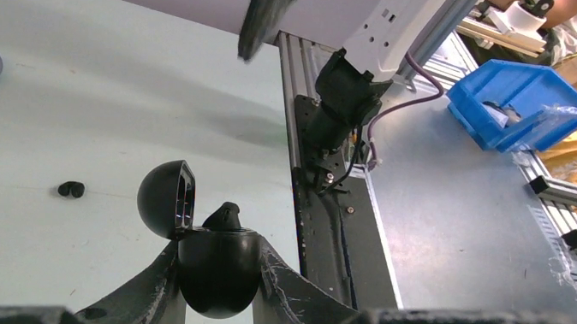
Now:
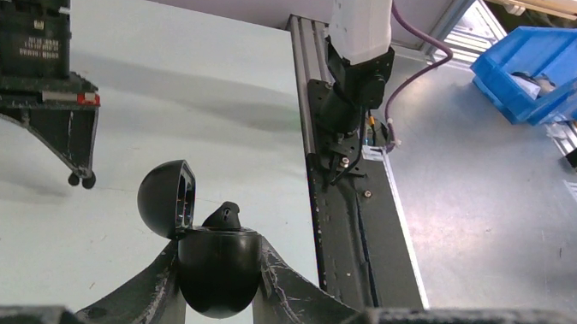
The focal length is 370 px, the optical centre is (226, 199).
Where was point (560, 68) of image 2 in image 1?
[525, 101]
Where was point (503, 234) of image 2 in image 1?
[475, 254]
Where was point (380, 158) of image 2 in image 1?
[362, 176]
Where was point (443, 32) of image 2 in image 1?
[421, 60]
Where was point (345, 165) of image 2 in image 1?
[330, 180]
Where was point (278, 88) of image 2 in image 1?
[265, 101]
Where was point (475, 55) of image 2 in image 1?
[450, 83]
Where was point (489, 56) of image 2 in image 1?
[463, 85]
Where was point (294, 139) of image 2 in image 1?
[279, 153]
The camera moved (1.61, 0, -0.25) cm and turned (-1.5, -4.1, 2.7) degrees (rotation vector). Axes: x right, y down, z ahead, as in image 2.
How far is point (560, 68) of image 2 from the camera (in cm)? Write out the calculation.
In image 1: (525, 101)
Lens distortion: small
With the camera's turn undone = (525, 101) rotated by (1.5, 4.1, -2.7) degrees = (569, 68)
Shift in x = 569 − 560 = 9 px, too small to triangulate
Estimated depth ≈ 76.2 cm
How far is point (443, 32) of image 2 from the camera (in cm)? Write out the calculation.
In image 1: (421, 60)
Lens distortion: small
With the camera's turn undone = (421, 60) rotated by (1.5, 4.1, -2.7) degrees = (451, 33)
Shift in x = 451 − 443 = 8 px, too small to triangulate
Estimated depth ≈ 73.3 cm
